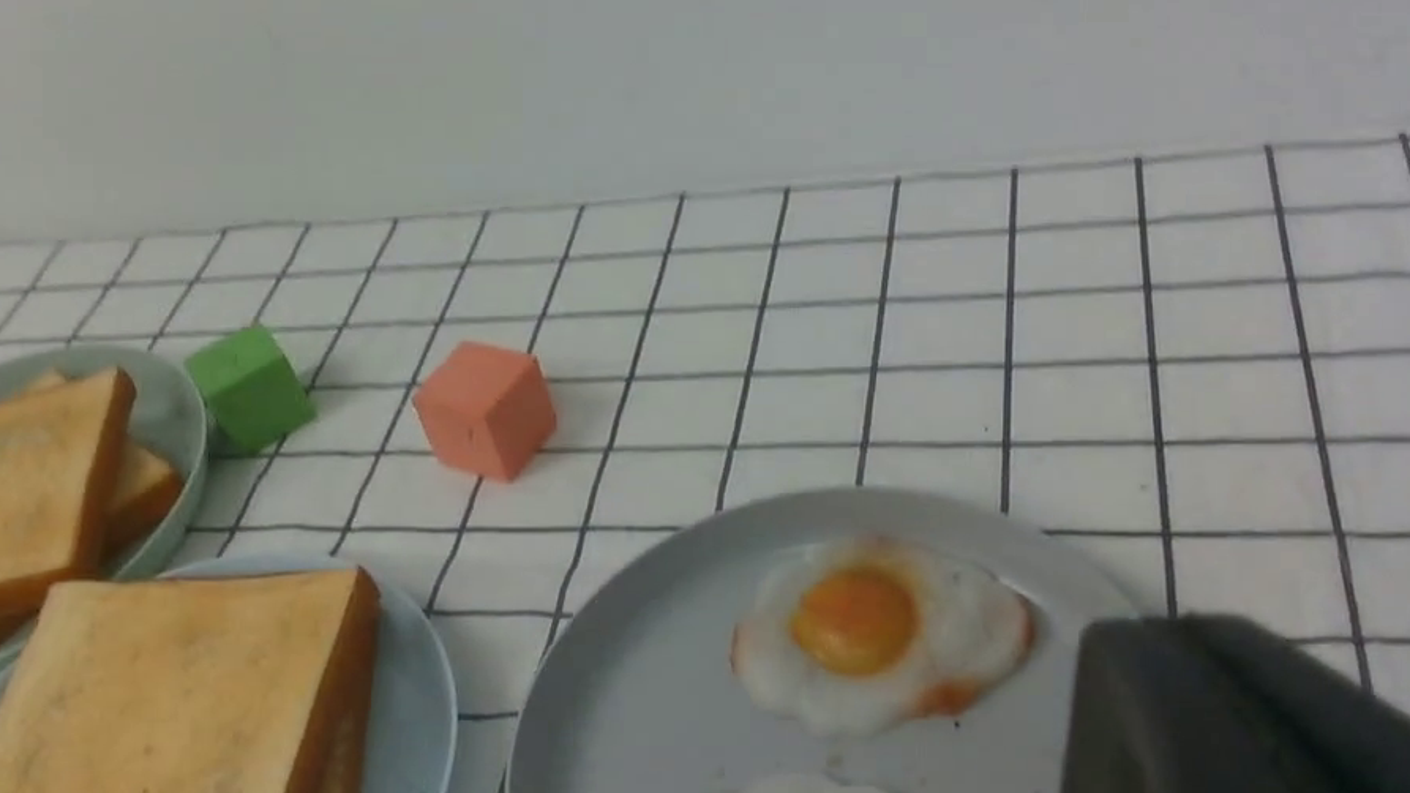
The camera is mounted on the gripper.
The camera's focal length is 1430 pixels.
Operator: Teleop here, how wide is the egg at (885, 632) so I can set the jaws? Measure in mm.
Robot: 90 millimetres
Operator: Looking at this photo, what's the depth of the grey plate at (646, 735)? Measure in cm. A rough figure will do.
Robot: 43 centimetres
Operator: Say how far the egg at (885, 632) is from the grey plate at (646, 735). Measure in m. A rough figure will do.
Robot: 0.08 metres
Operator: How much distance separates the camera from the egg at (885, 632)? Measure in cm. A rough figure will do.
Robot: 43 centimetres
